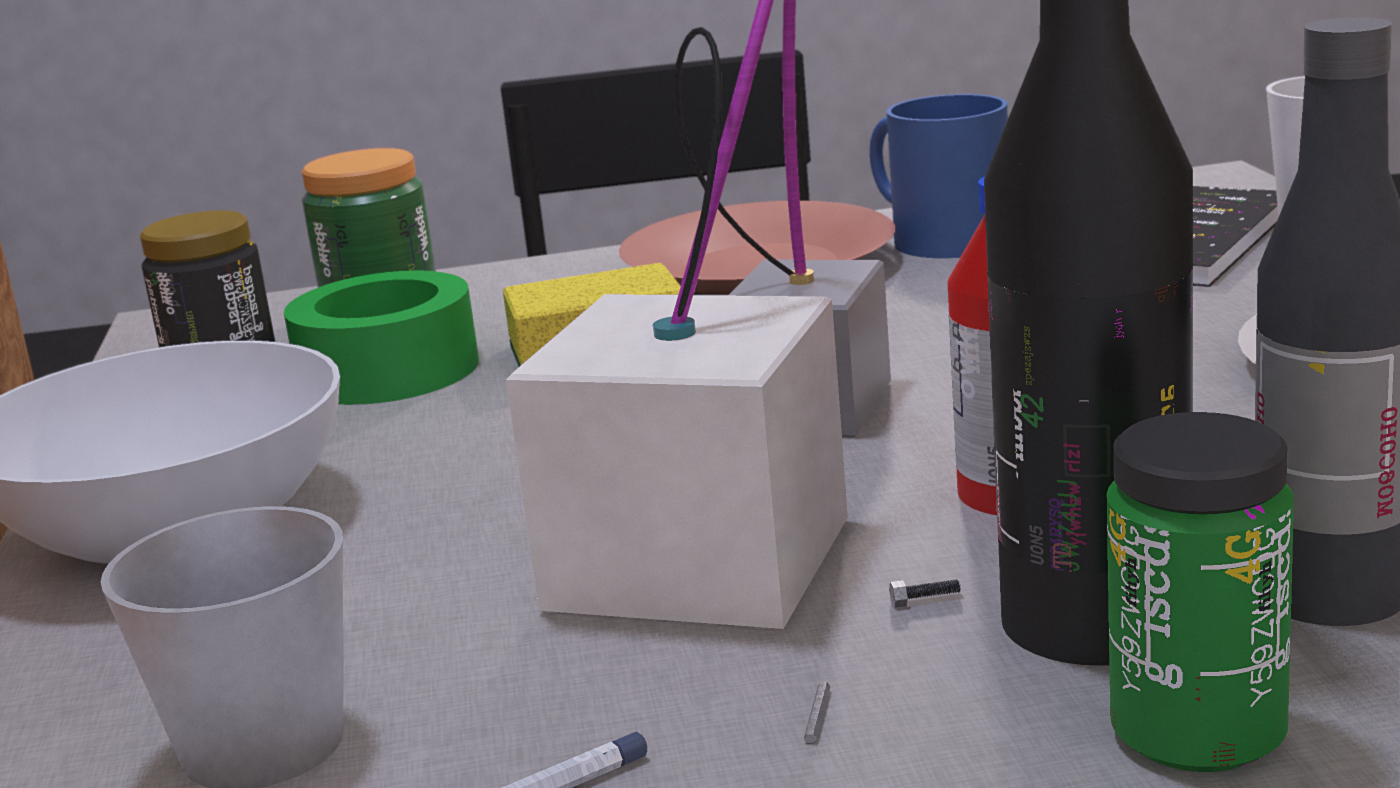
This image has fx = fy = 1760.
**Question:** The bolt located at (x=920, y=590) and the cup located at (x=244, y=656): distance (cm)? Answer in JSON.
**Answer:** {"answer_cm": 28.0}

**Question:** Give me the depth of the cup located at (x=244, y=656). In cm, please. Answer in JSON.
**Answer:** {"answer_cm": 63.2}

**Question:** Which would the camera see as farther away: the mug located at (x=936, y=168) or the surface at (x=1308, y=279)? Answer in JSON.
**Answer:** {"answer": "mug located at (x=936, y=168)"}

